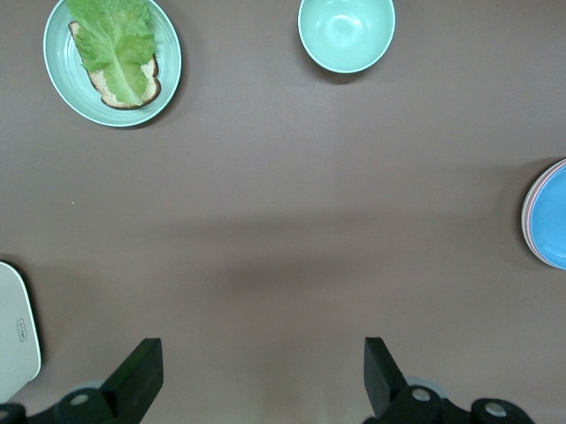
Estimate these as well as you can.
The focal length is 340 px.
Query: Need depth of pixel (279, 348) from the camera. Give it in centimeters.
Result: Depth: 62.1 cm.
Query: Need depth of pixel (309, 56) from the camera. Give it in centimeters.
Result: Depth: 52.8 cm.
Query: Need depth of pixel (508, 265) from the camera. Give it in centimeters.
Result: Depth: 59.7 cm.
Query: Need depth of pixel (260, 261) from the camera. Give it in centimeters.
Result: Depth: 58.8 cm.
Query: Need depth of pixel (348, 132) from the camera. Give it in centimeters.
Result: Depth: 55.0 cm.
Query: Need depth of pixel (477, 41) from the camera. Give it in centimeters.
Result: Depth: 52.6 cm.
